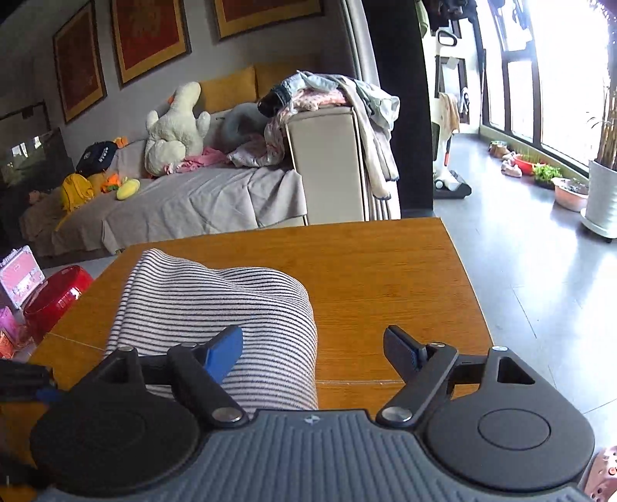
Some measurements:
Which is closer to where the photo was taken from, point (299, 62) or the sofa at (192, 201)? the sofa at (192, 201)
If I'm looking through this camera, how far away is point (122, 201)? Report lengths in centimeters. 130.3 centimeters
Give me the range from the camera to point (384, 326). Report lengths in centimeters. 24.5 centimeters
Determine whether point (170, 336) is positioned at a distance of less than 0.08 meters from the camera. no
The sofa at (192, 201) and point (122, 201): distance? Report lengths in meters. 0.601 meters
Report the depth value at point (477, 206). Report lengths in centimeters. 153.3 centimeters
